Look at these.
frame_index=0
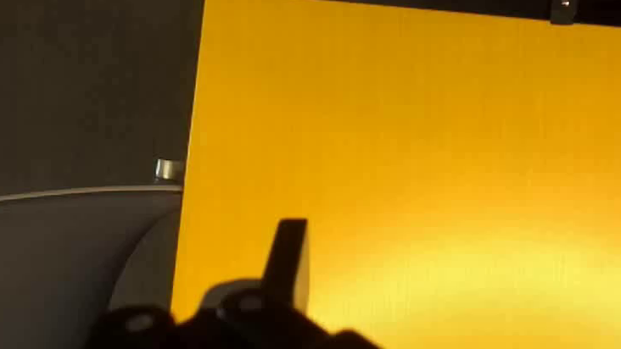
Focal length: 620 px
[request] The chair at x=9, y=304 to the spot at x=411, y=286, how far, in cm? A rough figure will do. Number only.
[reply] 37
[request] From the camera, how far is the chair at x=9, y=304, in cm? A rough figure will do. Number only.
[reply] 61
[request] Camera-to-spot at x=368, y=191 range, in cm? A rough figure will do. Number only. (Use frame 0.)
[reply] 58
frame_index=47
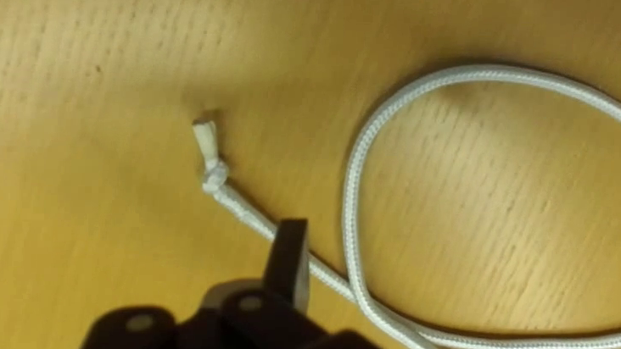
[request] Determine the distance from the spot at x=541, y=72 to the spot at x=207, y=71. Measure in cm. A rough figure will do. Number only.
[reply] 12
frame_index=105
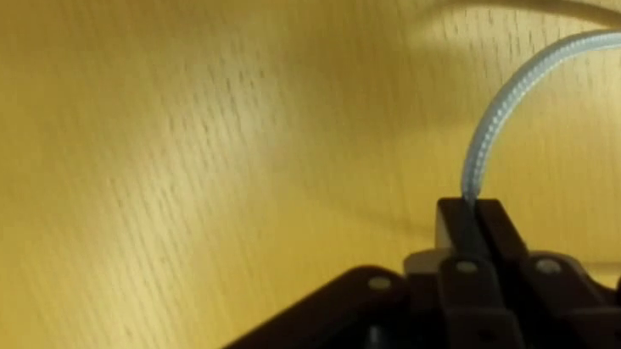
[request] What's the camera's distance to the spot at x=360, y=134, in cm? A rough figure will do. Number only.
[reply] 25
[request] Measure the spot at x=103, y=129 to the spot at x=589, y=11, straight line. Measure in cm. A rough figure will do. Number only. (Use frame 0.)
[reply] 139
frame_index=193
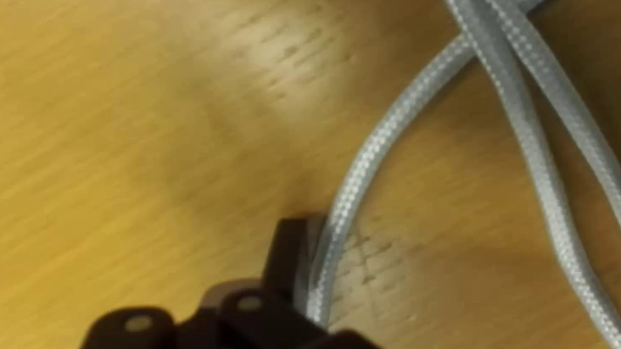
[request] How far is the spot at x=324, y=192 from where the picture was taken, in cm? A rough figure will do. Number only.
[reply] 16
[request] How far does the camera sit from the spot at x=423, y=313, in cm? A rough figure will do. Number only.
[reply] 17
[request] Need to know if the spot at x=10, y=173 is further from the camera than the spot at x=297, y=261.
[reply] yes
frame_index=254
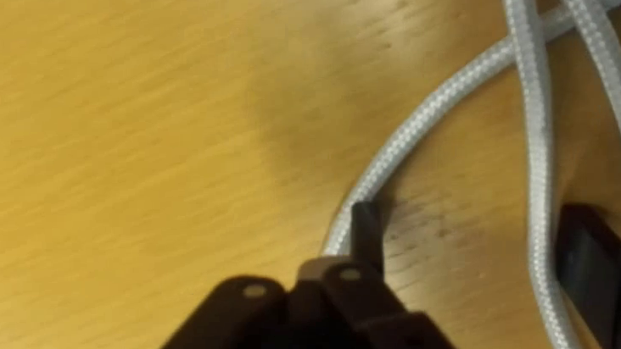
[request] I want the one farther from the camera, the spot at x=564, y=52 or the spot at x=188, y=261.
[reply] spot at x=188, y=261
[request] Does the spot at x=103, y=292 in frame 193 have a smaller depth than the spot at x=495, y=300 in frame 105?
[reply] no
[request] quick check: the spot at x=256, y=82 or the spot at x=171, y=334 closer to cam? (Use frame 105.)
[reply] spot at x=256, y=82
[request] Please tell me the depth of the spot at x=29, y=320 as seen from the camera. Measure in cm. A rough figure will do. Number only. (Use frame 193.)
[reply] 18
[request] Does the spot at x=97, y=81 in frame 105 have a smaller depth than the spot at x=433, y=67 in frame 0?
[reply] yes
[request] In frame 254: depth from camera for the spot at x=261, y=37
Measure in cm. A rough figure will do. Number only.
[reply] 16
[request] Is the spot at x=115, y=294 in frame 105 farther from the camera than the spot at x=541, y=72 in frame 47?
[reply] yes
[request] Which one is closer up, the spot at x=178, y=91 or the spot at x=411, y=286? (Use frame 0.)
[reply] spot at x=411, y=286
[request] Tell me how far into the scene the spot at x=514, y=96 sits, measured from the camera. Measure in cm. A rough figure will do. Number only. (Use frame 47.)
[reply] 23
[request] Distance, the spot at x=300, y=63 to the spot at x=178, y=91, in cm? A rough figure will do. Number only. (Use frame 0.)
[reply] 106
